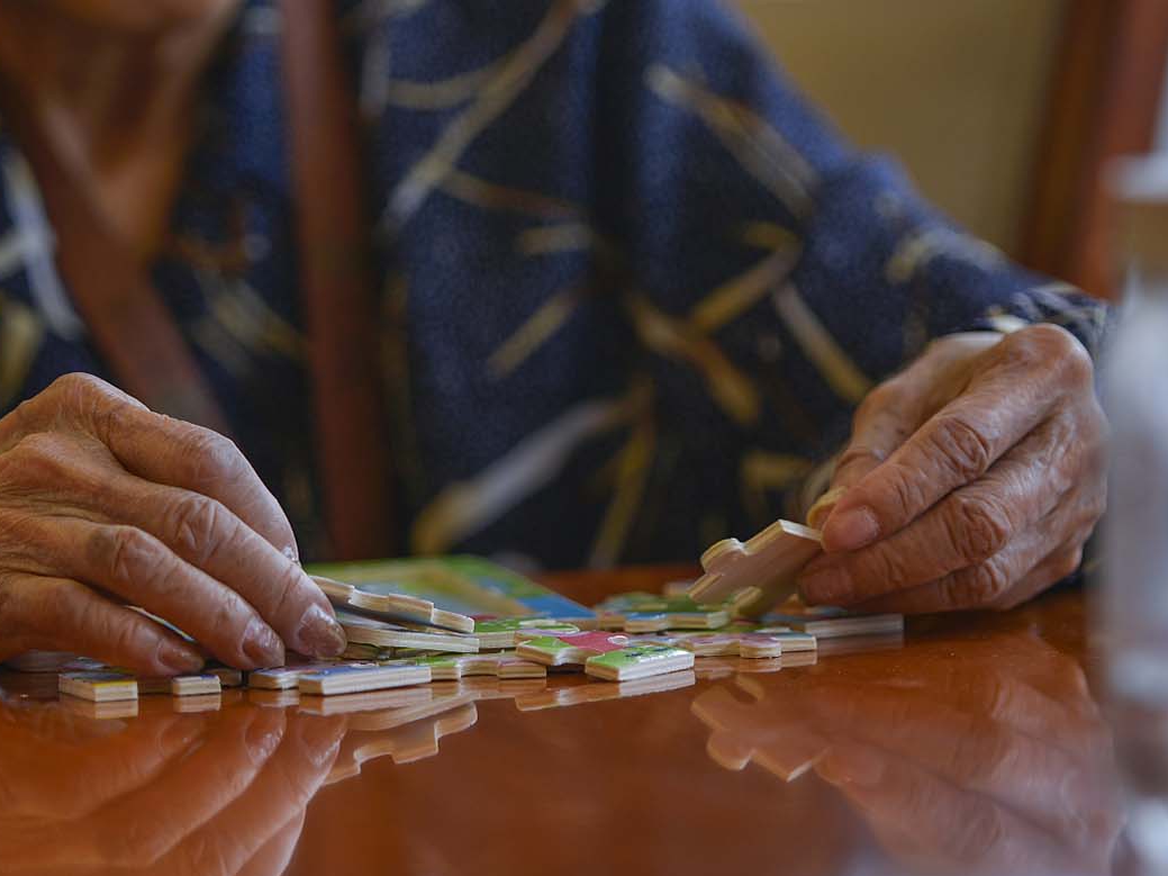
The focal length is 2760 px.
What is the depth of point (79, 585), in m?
0.86
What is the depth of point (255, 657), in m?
0.86
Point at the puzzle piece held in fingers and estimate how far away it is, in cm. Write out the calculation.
Location: (394, 607)
Edges: (313, 583), (474, 628)
Apparent size = √((474 - 313)² + (628 - 583)²) = 167 px
Real size ≈ 5.4 cm
Distance from the camera = focal length · real size / apparent size = 2760 · 5.4 / 167 = 89.2 cm
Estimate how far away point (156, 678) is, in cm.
86.1
